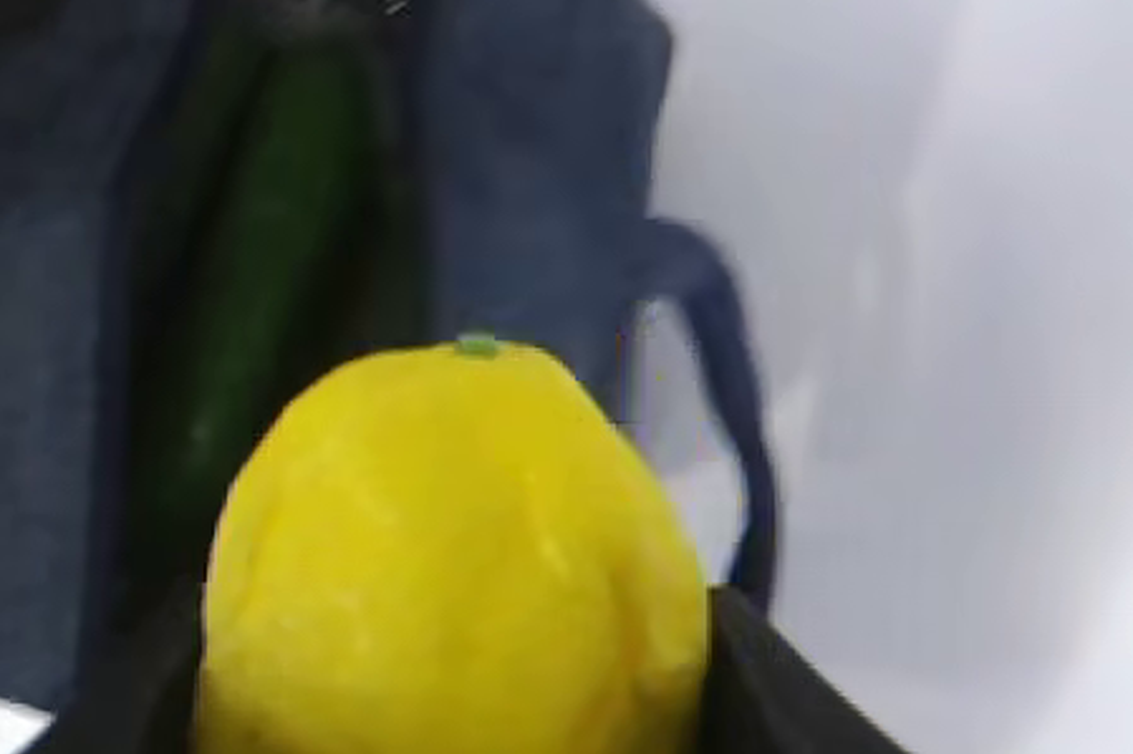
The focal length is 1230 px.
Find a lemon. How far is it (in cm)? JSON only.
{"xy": [457, 606], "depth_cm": 9.4}
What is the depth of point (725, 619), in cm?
10.8
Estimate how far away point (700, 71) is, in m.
0.41
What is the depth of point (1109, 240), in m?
0.36
